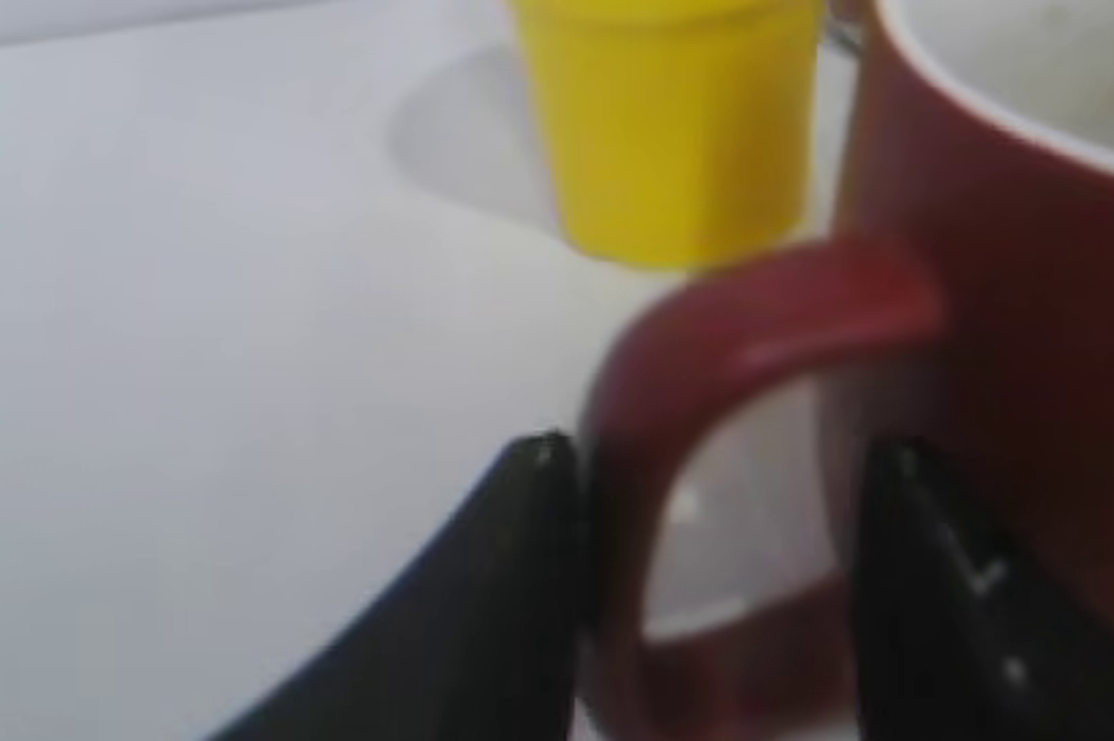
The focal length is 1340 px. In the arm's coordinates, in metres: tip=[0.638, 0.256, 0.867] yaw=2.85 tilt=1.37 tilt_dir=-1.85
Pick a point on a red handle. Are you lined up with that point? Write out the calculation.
Red handle: pixel (720, 693)
Spot straight below the gripper: (717, 569)
Offset right in the picture: about 0.000 m
Offset up in the picture: about 0.006 m, ignoring height (the point only appears below the landing spot because of the viewpoint)
Picture right, in the arm's axes = (cos(yaw), sin(yaw)) = (cos(2.85), sin(2.85)) = (-0.958, 0.287)
Picture up, in the arm's axes = (-sin(yaw), cos(yaw)) = (-0.287, -0.958)
Move = offset right * picture right + offset up * picture up = 0.000 * (-0.958, 0.287) + 0.006 * (-0.287, -0.958) = (-0.002, -0.006) m
New position = tip + move = (0.638, 0.256) + (-0.002, -0.006) = (0.636, 0.250) m
Distance to move = sqrt((-0.002)^2 + (-0.006)^2) = 0.006 m
Lined up (within 0.02 m)? 0.006 < 0.02, so yes
